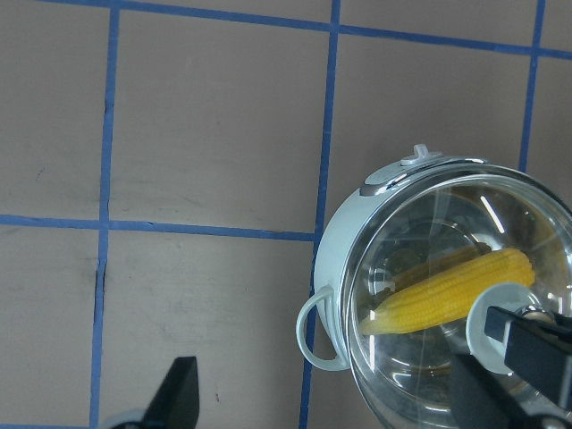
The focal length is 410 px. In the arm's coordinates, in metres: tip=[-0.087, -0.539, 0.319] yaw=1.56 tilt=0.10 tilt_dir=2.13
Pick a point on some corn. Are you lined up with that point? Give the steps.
Corn: pixel (441, 298)
Where the gripper would land: (276, 252)
Gap right in the image ≈ 0.154 m
Gap up in the image ≈ -0.035 m
Image right, in the arm's axes = (cos(yaw), sin(yaw)) = (cos(1.56), sin(1.56)) = (0.011, 1.000)
Image up, in the arm's axes = (-sin(yaw), cos(yaw)) = (-1.000, 0.011)
Move = gap right × image right + gap up × image up = 0.154 × (0.011, 1.000) + (-0.035) × (-1.000, 0.011) = (0.037, 0.154) m
Goal = tip + move = (-0.087, -0.539) + (0.037, 0.154) = (-0.050, -0.385) m
Distance to move = √(0.037² + 0.154²) = 0.158 m
Lined up (within 0.02 m)? 0.158 ≥ 0.02, so no
